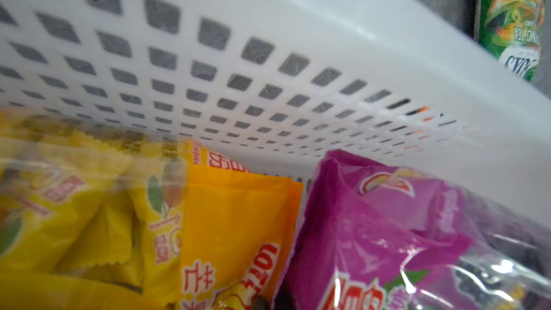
Suppose a toy car drives from the purple grape bag near [401, 297] straight to the photo's left side. Does it have to cross the middle of the photo?
(1) no
(2) yes
=> 2
Where, left or right, would the purple grape bag near [401, 297] be in a top-bottom flipped copy of the picture?
(1) left
(2) right
=> 2
